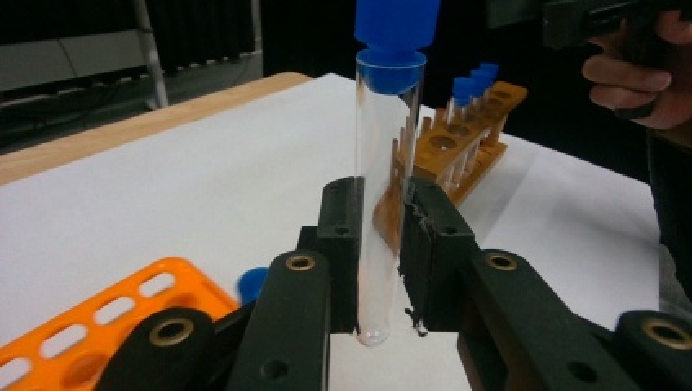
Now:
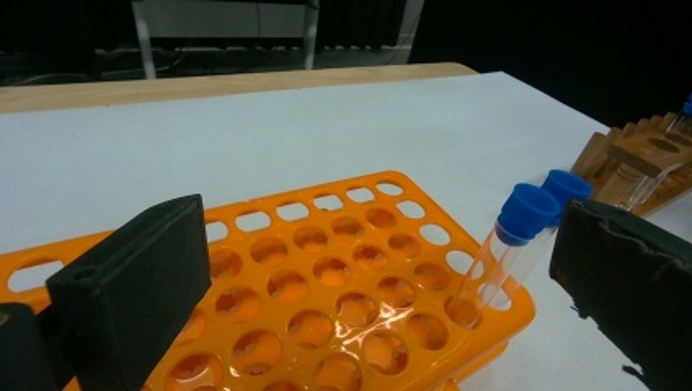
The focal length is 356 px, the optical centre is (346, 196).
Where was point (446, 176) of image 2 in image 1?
[266, 218]
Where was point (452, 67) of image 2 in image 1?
[284, 78]
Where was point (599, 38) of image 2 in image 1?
hidden
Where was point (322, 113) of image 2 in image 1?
[118, 181]
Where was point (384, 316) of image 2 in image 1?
out of view
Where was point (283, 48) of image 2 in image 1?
[128, 78]
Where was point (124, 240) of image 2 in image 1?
on the gripper
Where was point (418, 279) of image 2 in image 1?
out of view
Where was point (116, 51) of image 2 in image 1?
out of view
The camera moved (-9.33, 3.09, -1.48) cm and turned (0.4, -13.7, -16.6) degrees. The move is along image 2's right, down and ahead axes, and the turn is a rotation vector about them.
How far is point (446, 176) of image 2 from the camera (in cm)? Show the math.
Match in image 1: (266, 218)
Lens distortion: small
Without the rotation = (266, 218) rotated by (-0.4, 13.7, 16.6) degrees = (348, 209)
Parallax in x = 348 - 446 = -98 px
Pixels from centre = 348 - 346 = 2 px
Depth = (focal length * move right - pixels from centre * move ahead) / parallax = (356 * (-9.33) - 2 * (-1.48)) / (-98) = (-3321.48 - (-2.96)) / (-98) = -3318.52 / (-98) = 33.9 cm
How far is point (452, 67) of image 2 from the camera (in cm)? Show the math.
Match in image 1: (284, 78)
Lens distortion: small
Without the rotation = (284, 78) rotated by (-0.4, 13.7, 16.6) degrees = (404, 80)
Parallax in x = 404 - 452 = -48 px
Pixels from centre = 404 - 346 = 58 px
Depth = (focal length * move right - pixels from centre * move ahead) / parallax = (356 * (-9.33) - 58 * (-1.48)) / (-48) = (-3321.48 - (-85.84)) / (-48) = -3235.64 / (-48) = 67.4 cm
